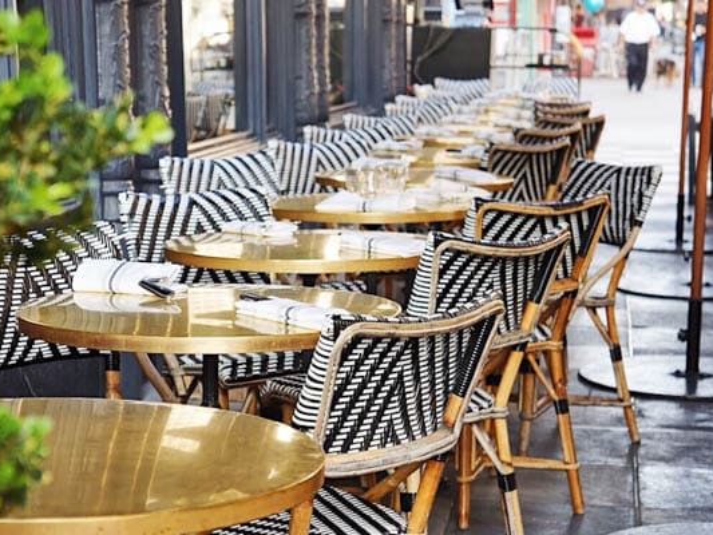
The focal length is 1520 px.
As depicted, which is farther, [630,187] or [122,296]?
[630,187]

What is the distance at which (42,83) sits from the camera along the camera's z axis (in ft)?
3.53

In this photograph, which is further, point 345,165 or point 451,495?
point 345,165

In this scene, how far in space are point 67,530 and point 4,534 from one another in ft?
0.24

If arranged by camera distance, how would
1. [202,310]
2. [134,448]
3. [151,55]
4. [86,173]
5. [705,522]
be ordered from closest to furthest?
[86,173] < [134,448] < [202,310] < [705,522] < [151,55]

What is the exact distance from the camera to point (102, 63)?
5.62 m

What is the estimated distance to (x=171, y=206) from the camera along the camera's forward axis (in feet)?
16.3

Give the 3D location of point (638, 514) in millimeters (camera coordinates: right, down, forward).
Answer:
(822, 718, 4416)

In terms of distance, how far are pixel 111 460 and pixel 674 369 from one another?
175 inches

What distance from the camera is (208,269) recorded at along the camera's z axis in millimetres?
4644

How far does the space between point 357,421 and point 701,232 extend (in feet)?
10.2

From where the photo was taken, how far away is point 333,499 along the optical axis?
9.20 ft

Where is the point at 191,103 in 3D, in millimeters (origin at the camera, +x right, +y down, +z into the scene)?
(-820, -816, 7553)

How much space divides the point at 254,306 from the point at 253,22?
5.65 meters

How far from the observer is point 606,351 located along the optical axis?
6.70 m

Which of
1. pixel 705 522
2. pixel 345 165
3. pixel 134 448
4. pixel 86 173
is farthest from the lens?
pixel 345 165

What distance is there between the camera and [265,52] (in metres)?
8.94

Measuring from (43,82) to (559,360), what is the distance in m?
3.68

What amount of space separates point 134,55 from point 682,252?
4.84 metres

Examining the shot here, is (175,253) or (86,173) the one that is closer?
(86,173)

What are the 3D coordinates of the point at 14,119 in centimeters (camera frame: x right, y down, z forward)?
(-25, -11, 111)

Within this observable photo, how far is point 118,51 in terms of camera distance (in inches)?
222

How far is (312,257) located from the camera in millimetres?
4152
